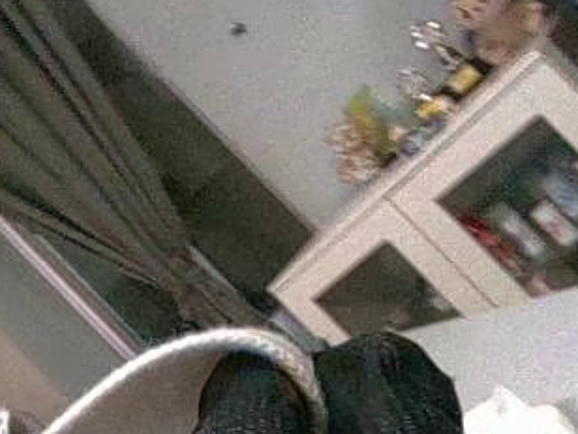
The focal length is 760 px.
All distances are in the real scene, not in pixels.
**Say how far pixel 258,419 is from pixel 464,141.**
49.1 inches

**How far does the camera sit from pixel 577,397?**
26.3 inches

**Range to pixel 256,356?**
3.4 inches

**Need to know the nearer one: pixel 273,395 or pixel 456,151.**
pixel 273,395

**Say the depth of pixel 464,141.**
50.3 inches

